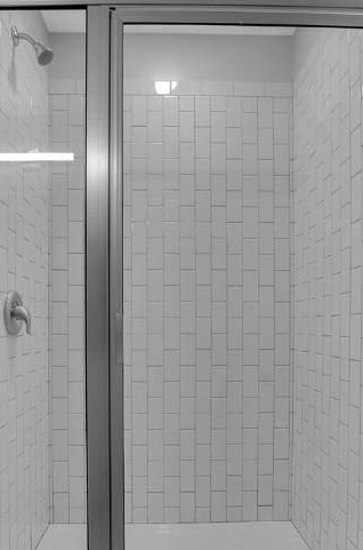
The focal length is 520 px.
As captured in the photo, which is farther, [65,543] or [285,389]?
[285,389]

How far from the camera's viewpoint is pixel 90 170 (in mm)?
1466

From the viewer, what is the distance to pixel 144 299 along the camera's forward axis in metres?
1.61

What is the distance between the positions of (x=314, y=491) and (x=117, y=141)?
4.31 feet

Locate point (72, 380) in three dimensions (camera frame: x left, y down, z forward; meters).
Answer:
(0.32, 0.31, 1.47)

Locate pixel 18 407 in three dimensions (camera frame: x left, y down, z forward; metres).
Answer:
(0.50, 0.41, 1.54)

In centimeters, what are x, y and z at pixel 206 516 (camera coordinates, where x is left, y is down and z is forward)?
(-8, 82, 168)

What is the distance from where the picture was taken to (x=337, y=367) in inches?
66.7

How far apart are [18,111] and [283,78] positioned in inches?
34.0

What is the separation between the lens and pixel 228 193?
1.80 m

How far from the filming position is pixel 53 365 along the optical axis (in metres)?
1.51

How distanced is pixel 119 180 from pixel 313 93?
0.78 metres

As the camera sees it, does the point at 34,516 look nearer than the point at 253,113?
Yes

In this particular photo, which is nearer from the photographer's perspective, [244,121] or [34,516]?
[34,516]

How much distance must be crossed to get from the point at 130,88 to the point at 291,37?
510 millimetres

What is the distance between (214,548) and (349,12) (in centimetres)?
168

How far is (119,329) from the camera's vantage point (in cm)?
145

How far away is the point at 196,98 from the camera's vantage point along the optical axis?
1.78 m

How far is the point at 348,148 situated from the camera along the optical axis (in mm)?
1709

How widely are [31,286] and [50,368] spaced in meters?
0.25

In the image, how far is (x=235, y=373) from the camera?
1.73 metres
